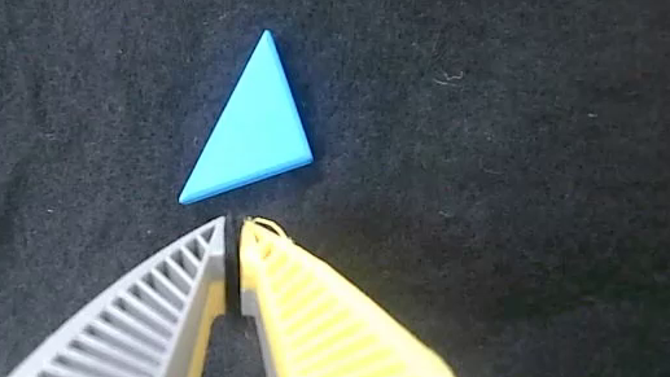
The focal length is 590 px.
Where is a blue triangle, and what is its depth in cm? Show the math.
Location: (252, 128)
Endpoints: (219, 114), (312, 161)
Size in pixels = √((312 - 219)² + (161 - 114)²) = 104 px
Actual size ≈ 2.5 cm
Distance = focal length · actual size / size in pixels = 590 · 2.5 / 104 = 14.2 cm
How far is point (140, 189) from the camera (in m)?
0.15
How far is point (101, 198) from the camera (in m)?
0.15
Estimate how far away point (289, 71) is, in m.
0.15
